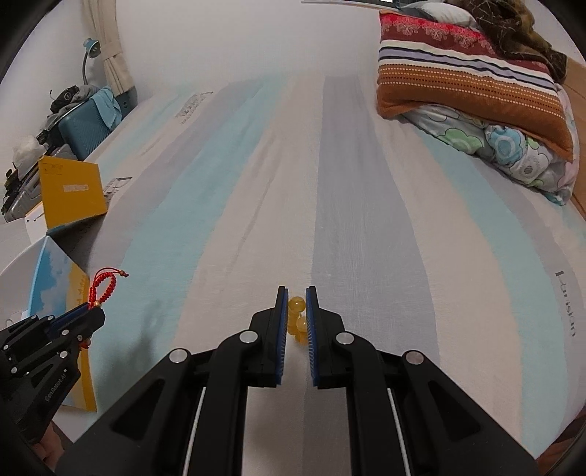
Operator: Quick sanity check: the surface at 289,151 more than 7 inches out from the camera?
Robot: Yep
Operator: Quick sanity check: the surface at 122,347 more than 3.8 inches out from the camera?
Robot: Yep
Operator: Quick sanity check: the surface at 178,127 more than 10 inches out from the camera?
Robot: Yep
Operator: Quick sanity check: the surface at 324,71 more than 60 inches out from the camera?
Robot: Nope
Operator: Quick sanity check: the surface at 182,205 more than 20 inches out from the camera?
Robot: Nope
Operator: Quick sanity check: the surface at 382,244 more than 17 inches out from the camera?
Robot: Nope
